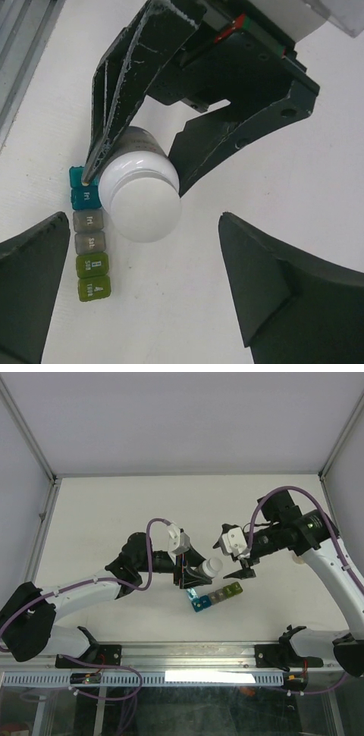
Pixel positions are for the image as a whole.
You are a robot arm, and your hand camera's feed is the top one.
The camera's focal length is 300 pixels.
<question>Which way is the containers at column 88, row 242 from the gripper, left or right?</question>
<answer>left</answer>
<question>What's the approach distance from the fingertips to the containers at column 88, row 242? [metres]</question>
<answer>0.102 m</answer>
